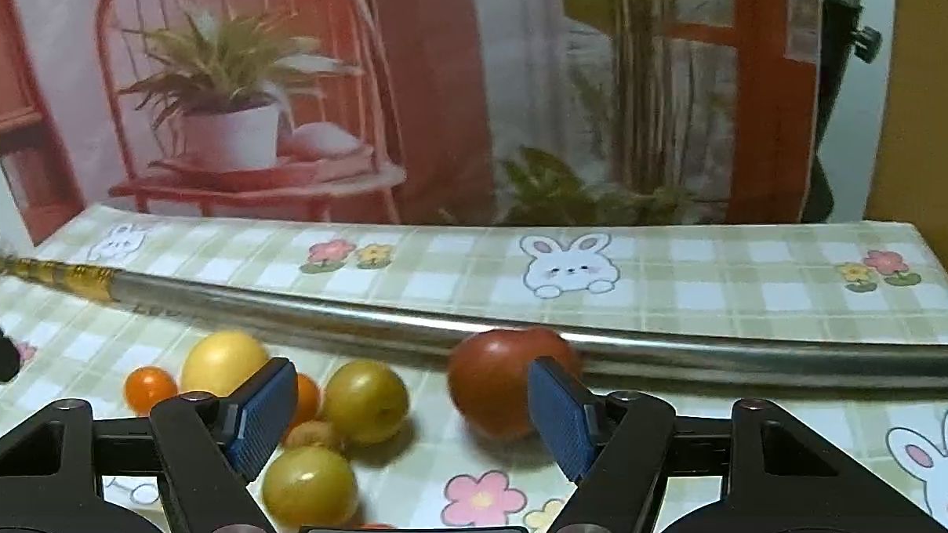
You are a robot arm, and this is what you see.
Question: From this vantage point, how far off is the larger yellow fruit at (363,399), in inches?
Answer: About 11.8 inches.

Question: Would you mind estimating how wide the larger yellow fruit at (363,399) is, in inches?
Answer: About 1.8 inches.

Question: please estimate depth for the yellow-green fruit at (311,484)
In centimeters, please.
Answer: About 25.6 centimeters.

